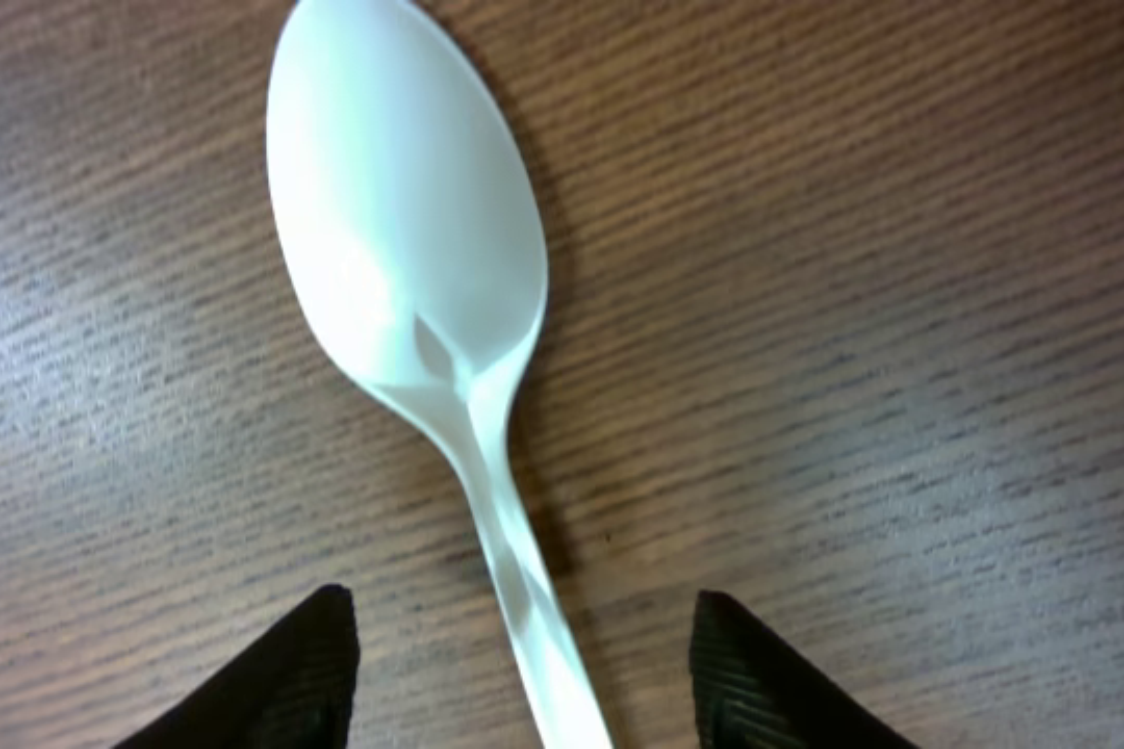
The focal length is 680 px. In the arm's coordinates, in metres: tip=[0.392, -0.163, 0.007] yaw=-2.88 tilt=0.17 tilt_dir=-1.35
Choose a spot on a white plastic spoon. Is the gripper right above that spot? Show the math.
White plastic spoon: at (409, 229)
Spot straight below the gripper: (521, 566)
Error right in the picture ≈ -0.016 m
Error up in the picture ≈ 0.053 m
Picture right, in the arm's axes = (cos(yaw), sin(yaw)) = (cos(-2.88), sin(-2.88)) = (-0.966, -0.259)
Picture up, in the arm's axes = (-sin(yaw), cos(yaw)) = (0.259, -0.966)
Move = error right × picture right + error up × picture up = -0.016 × (-0.966, -0.259) + 0.053 × (0.259, -0.966) = (0.029, -0.047) m
Target = tip + move = (0.392, -0.163) + (0.029, -0.047) = (0.421, -0.210) m
Distance to move = √(0.029² + (-0.047)²) = 0.055 m
Lined up (within 0.02 m)? 0.055 ≥ 0.02, so no
